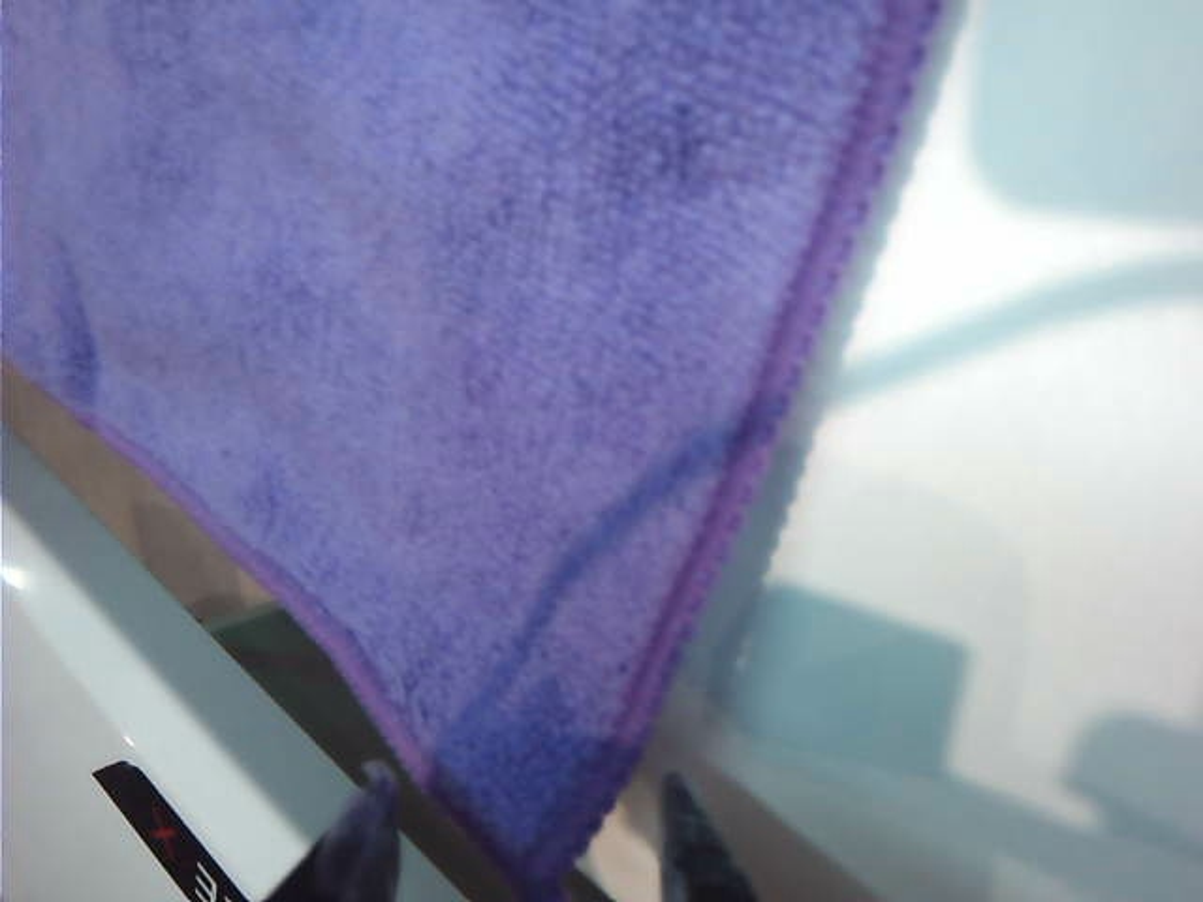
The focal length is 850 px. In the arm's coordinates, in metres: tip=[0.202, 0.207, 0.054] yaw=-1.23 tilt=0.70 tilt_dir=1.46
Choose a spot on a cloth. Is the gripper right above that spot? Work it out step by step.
Cloth: at (444, 290)
Going straight down, the gripper lands at: (615, 720)
Error right in the image ≈ -0.030 m
Error up in the image ≈ 0.051 m
Image right, in the arm's axes = (cos(yaw), sin(yaw)) = (cos(-1.23), sin(-1.23)) = (0.334, -0.942)
Image up, in the arm's axes = (-sin(yaw), cos(yaw)) = (0.942, 0.334)
Move = error right · image right + error up · image up = -0.030 · (0.334, -0.942) + 0.051 · (0.942, 0.334) = (0.038, 0.045) m
New position = tip + move = (0.202, 0.207) + (0.038, 0.045) = (0.240, 0.252) m
Distance to move = √(0.038² + 0.045²) = 0.059 m
Lined up (within 0.02 m)? 0.059 ≥ 0.02, so no
